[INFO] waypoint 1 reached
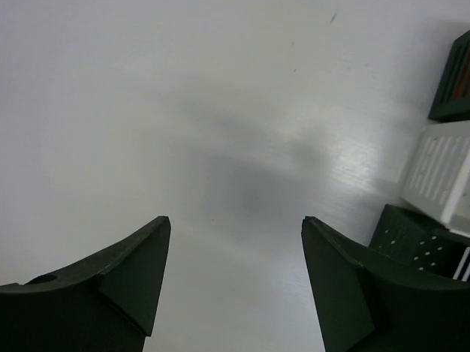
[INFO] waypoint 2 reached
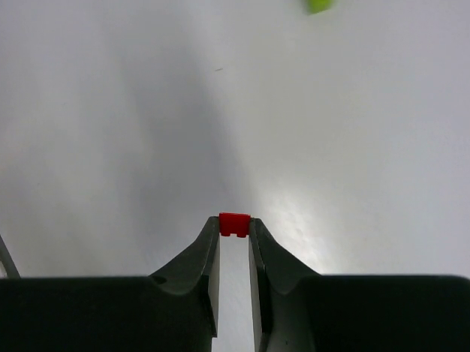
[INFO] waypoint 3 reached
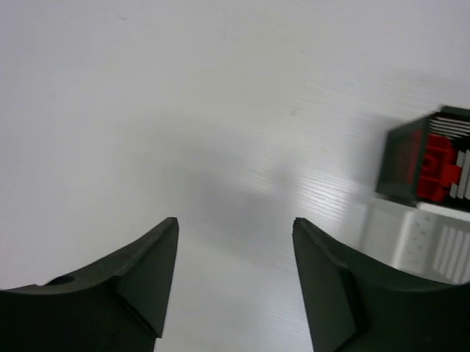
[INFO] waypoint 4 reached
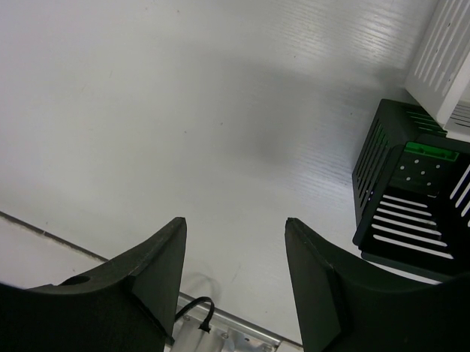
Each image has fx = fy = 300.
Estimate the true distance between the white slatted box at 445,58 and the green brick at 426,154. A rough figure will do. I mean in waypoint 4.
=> 109 mm
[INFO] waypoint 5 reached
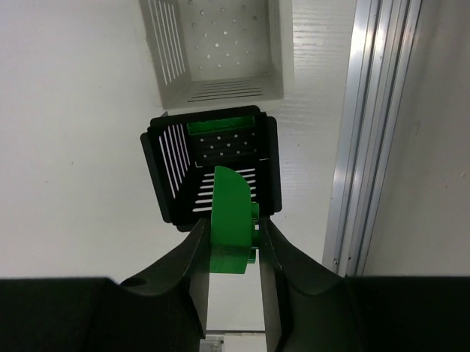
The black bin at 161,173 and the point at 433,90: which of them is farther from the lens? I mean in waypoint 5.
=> the point at 433,90
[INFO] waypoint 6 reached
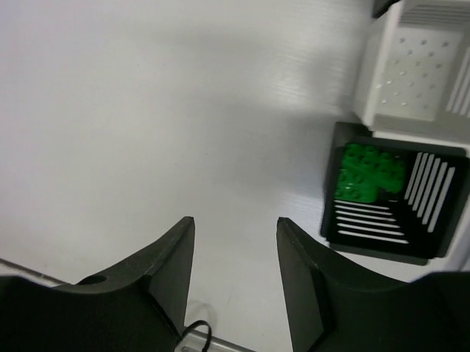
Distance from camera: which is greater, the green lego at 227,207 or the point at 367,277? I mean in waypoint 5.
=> the green lego at 227,207
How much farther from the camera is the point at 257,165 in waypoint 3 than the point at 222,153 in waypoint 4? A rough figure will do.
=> 62 mm
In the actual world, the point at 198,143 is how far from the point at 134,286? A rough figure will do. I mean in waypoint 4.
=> 238 mm
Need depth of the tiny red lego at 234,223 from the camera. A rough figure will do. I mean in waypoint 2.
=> 149 mm
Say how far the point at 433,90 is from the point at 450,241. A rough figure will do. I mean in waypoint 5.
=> 135 mm
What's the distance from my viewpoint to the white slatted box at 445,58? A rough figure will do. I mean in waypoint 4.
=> 156 mm
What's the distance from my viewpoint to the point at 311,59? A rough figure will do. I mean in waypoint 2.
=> 223 mm
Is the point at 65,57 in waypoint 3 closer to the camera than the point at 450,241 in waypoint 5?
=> no
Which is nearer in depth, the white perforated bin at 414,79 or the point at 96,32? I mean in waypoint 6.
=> the white perforated bin at 414,79
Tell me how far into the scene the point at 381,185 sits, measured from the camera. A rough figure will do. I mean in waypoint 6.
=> 267 mm
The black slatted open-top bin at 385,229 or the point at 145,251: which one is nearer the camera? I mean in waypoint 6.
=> the point at 145,251
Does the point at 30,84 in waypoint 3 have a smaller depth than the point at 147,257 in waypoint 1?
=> no
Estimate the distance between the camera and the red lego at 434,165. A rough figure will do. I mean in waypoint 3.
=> 277 mm
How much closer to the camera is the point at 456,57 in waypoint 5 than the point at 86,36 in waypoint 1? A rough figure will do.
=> 119 mm
